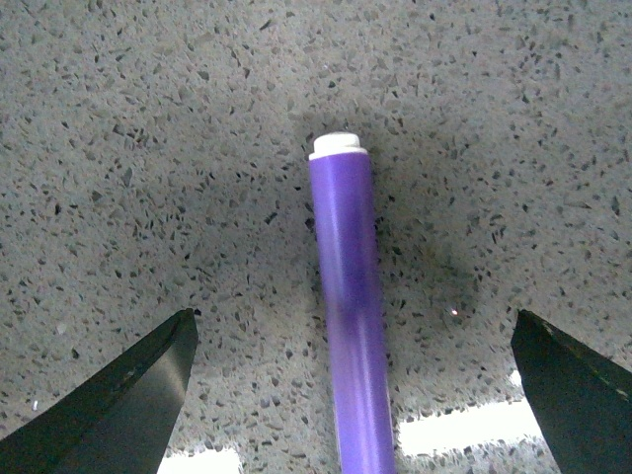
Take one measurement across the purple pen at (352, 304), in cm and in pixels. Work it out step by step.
Physical size ≈ 1.4 cm
Edges: (326, 306), (380, 302)
Apparent size = √((380 - 326)² + (306 - 302)²) = 54 px
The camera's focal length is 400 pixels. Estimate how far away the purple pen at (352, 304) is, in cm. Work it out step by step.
Distance from the camera = focal length · physical size / apparent size = 400 · 1.4 / 54 = 10.4 cm
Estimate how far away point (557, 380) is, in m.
0.086
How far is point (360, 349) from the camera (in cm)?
10.3
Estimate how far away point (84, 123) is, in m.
0.110
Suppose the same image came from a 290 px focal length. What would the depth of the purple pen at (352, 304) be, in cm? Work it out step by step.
Distance from the camera = focal length · physical size / apparent size = 290 · 1.4 / 54 = 7.5 cm
